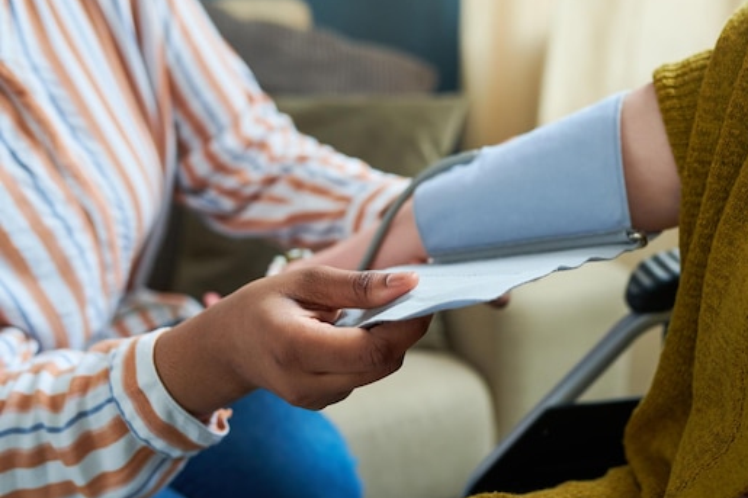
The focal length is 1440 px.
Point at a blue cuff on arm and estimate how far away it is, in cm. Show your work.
Pixel: (532, 192)
Edges: (420, 234), (620, 157)
Size in pixels = √((620 - 420)² + (234 - 157)²) = 214 px
Actual size ≈ 14.0 cm
Depth = focal length × actual size / size in pixels = 1440 × 14.0 / 214 = 94.2 cm
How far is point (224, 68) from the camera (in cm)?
114.9
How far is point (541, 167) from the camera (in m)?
0.939
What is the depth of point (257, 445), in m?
1.082
